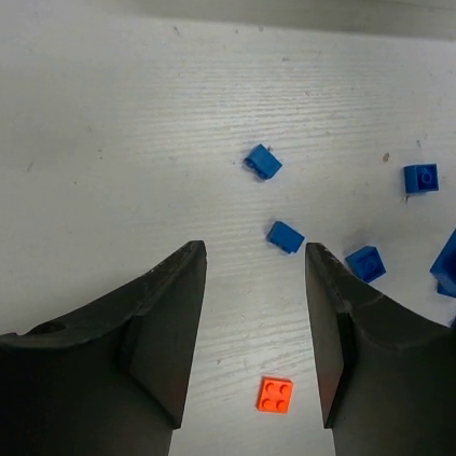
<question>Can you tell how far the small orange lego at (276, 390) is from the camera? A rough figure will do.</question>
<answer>~8 in</answer>
